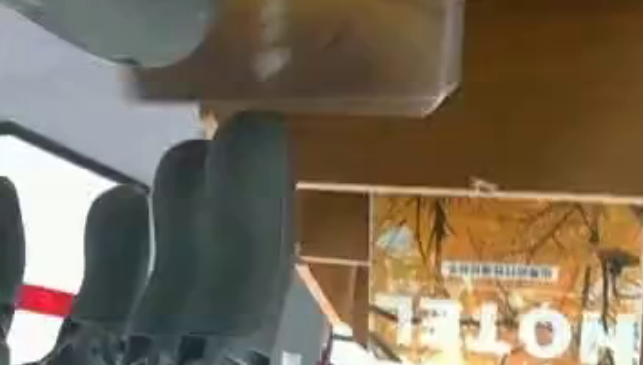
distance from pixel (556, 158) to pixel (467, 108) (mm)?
19 mm.
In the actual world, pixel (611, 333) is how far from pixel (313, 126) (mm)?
70 mm.
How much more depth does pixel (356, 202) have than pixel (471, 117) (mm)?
33 mm.
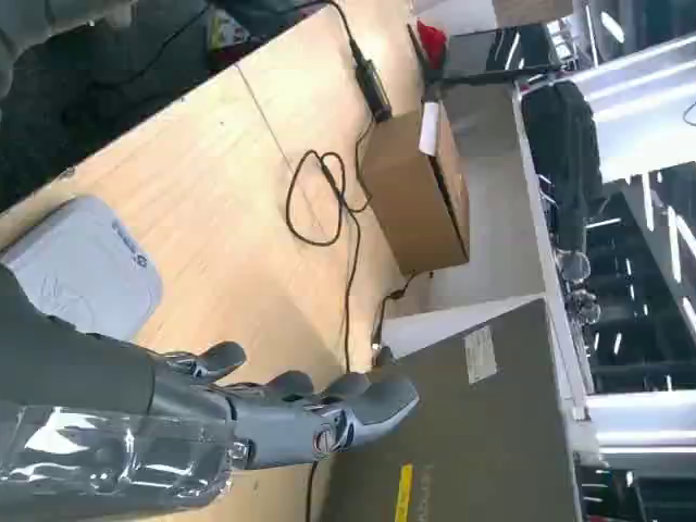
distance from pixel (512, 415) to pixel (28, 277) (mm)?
362 mm.
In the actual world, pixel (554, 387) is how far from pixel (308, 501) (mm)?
268 mm.
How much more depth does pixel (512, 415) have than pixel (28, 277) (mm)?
157 mm.
